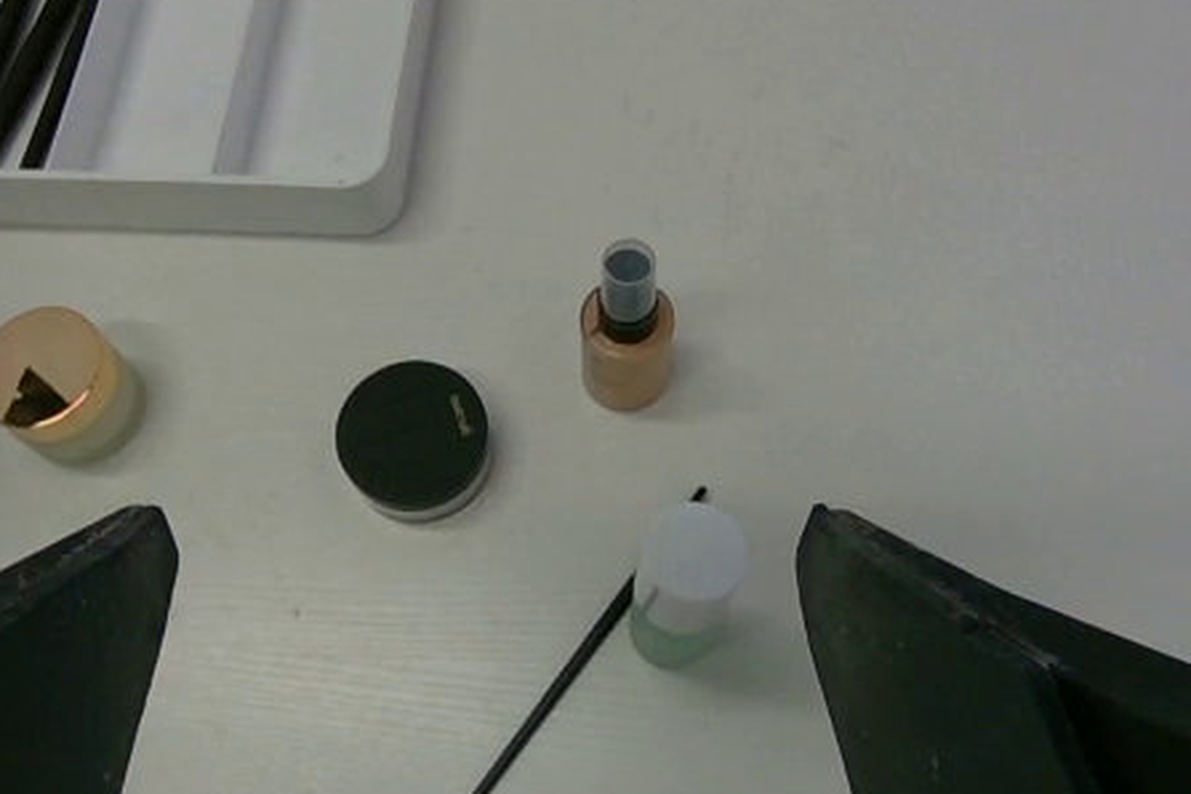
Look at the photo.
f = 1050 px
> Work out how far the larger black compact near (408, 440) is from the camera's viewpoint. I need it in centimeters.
It's roughly 42.2 centimeters from the lens.
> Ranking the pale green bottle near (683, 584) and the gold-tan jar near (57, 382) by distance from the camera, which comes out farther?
The gold-tan jar is the farther one.
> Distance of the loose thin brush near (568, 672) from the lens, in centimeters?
40.1 centimeters.
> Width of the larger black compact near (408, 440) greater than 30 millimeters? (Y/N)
Y
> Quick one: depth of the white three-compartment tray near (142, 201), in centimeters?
About 48.3 centimeters.
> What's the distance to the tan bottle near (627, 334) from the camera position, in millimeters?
I'd say 390 millimeters.
